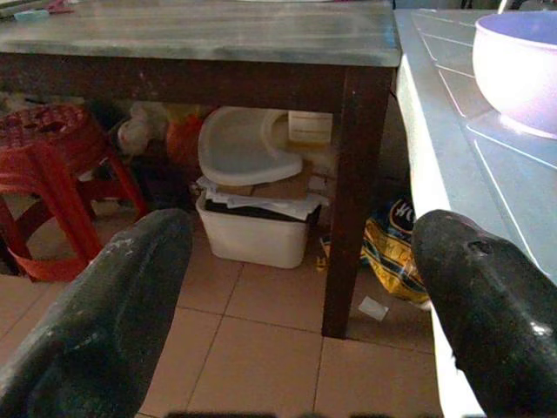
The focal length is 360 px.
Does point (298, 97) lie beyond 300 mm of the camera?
yes
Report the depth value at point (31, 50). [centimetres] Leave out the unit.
51.7
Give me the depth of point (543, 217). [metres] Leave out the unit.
0.177
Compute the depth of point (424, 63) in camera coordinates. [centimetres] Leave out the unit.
38.9
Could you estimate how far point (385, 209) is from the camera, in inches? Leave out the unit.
34.7
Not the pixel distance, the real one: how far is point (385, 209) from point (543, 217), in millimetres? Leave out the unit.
716
